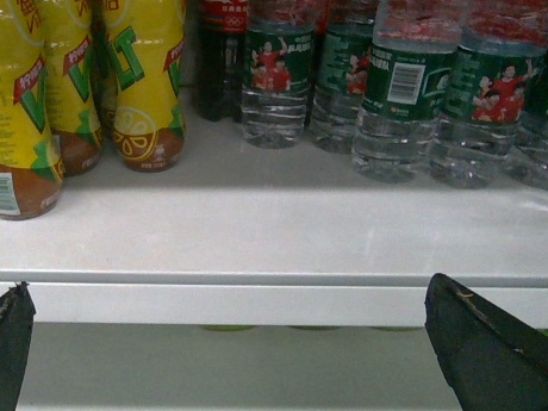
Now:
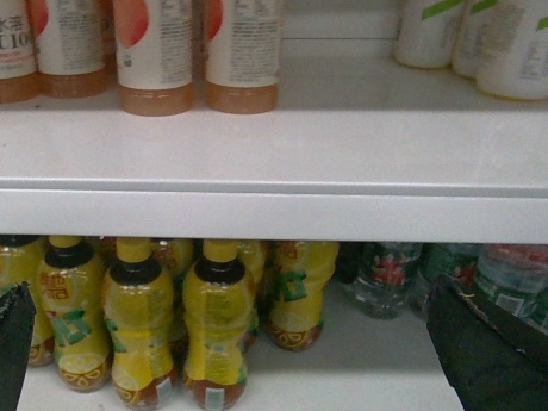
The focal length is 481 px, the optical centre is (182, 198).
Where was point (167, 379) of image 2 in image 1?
out of view
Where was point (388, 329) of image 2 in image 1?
[277, 156]
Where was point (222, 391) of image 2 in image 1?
[9, 177]
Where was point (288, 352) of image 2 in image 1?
[140, 173]
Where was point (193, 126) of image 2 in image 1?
out of view
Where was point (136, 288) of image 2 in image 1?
out of view
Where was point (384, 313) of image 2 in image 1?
[272, 140]
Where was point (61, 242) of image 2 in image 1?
out of view
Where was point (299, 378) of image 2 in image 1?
[143, 193]
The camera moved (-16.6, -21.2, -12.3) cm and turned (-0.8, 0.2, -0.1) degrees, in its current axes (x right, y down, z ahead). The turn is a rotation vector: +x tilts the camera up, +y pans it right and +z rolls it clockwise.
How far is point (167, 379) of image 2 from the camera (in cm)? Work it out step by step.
In image 1: out of view, so can't triangulate
Estimated depth ≈ 48.3 cm
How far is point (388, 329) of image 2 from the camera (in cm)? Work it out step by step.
In image 1: (277, 156)
Lens distortion: small
Without the rotation = (277, 156) rotated by (0.8, -0.2, 0.1) degrees = (275, 149)
Parallax in y = 149 − 329 = -180 px
Pixels from centre = 149 − 198 = -49 px
Depth = (focal length × move down − pixels from centre × move ahead) ÷ parallax = (481 × (-21.2) − (-49) × (-12.3)) ÷ (-180) = (-10197.2 − 602.7) ÷ (-180) = -10799.9 ÷ (-180) = 60.0 cm
